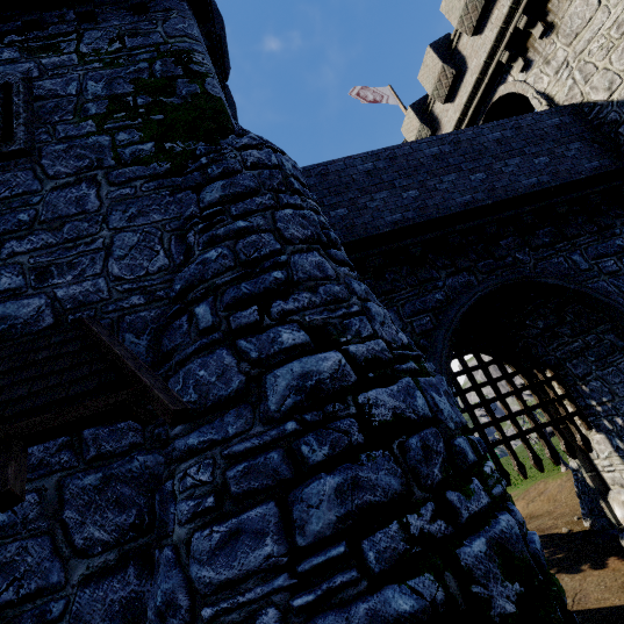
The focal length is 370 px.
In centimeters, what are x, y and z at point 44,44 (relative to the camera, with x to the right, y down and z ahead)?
(-498, -498, 659)

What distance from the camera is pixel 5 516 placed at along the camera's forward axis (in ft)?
11.6

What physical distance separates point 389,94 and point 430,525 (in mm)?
22004

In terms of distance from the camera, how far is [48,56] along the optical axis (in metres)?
6.45

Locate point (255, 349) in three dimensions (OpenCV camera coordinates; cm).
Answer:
(-59, 38, 382)

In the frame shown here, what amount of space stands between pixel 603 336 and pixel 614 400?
178 cm

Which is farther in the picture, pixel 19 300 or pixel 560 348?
pixel 560 348

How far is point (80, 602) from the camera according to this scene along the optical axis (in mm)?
3322

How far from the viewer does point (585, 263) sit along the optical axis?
362 inches

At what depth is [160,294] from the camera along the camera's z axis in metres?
4.62

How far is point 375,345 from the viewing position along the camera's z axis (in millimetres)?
4093

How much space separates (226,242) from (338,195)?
5028 mm

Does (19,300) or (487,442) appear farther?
(487,442)

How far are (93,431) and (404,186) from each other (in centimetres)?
834

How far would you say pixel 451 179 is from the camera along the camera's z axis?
30.9ft

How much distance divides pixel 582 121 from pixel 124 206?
1214cm

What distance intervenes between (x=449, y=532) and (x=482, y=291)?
6.39m

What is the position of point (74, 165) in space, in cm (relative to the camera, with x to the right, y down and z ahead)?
(-360, -222, 542)

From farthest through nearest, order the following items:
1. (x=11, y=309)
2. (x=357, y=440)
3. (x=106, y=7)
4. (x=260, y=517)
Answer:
(x=106, y=7), (x=11, y=309), (x=357, y=440), (x=260, y=517)

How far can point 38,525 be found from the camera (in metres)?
3.54

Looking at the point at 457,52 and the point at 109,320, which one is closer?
the point at 109,320

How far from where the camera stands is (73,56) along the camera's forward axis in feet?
21.3

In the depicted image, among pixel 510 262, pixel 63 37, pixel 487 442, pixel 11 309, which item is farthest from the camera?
pixel 487 442
